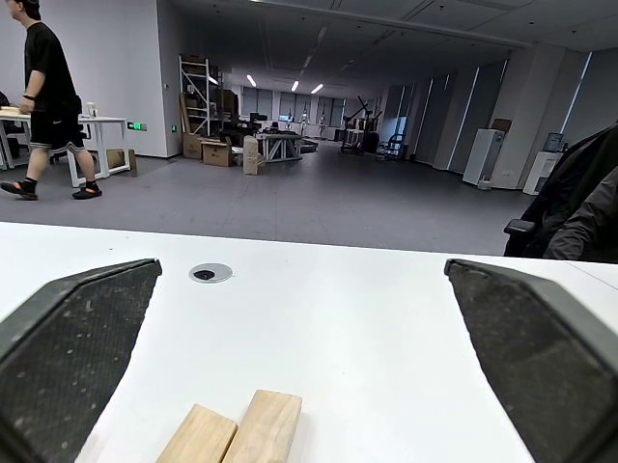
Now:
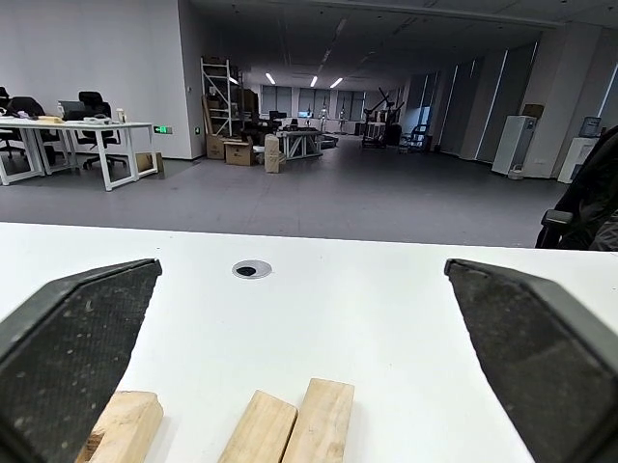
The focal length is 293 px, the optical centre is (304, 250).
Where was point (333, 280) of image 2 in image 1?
[295, 285]
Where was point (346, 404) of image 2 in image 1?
[289, 418]
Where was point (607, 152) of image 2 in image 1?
[567, 166]
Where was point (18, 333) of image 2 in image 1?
on the gripper
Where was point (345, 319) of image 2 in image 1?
[302, 326]
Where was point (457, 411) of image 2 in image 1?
[406, 421]
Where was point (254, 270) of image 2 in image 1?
[213, 274]
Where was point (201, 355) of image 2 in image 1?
[142, 365]
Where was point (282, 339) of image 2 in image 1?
[234, 347]
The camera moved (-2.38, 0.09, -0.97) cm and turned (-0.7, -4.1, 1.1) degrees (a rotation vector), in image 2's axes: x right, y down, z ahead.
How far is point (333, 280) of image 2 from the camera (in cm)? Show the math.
Match in image 1: (295, 285)
Lens distortion: small
Corrected for the turn = (295, 285) rotated by (0.7, 4.1, -1.1) degrees = (317, 281)
Shift in x = 317 − 333 = -16 px
Pixels from centre = 317 − 304 = 13 px
Depth = (focal length × move right − pixels from centre × move ahead) ÷ shift = (293 × (-2.38) − 13 × (-0.97)) ÷ (-16) = (-697.34 − (-12.61)) ÷ (-16) = -684.73 ÷ (-16) = 42.8 cm
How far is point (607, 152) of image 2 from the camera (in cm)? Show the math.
Match in image 1: (567, 166)
Lens distortion: small
Corrected for the turn = (567, 166) rotated by (0.7, 4.1, -1.1) degrees = (607, 150)
Shift in y = 150 − 152 = -2 px, too small to triangulate
Estimated depth ≈ 113.3 cm
